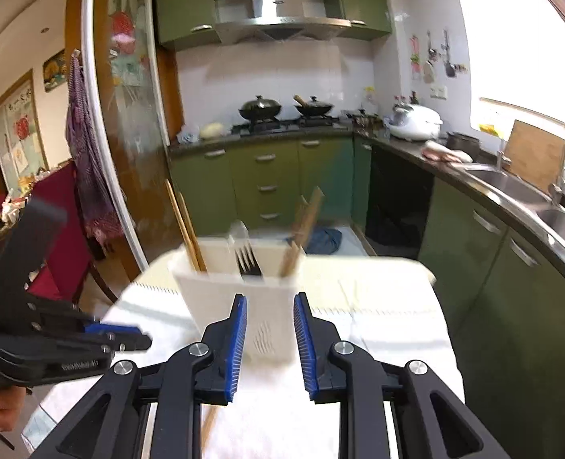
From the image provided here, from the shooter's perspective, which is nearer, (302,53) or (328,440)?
(328,440)

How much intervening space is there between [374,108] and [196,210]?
1.793 m

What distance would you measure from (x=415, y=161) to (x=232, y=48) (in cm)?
174.2

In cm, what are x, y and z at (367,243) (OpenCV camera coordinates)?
(61.1, 9.3, 171.0)

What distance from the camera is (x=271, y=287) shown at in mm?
225

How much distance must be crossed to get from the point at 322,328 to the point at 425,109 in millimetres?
1570

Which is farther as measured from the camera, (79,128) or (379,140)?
(379,140)

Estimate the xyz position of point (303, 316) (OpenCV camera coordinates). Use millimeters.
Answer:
(9, 38, 103)

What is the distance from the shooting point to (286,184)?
1.756 metres

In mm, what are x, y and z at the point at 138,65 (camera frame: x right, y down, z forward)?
(-837, -1009, 1057)

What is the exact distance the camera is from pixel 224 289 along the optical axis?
0.238 m

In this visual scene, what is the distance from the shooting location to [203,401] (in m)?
0.059

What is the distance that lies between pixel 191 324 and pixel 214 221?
1.538 metres

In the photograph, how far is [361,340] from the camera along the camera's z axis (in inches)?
12.82

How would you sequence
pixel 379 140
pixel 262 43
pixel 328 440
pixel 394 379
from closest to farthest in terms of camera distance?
pixel 394 379 < pixel 328 440 < pixel 379 140 < pixel 262 43

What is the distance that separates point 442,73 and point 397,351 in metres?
1.724

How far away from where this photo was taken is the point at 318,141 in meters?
1.622

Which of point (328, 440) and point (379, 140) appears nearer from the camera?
point (328, 440)

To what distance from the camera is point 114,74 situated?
0.817 metres

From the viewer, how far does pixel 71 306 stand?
0.500ft

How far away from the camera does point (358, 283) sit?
1.425 ft

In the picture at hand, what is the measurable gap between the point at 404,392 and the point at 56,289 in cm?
125.4

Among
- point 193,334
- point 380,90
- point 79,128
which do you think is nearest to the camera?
point 193,334
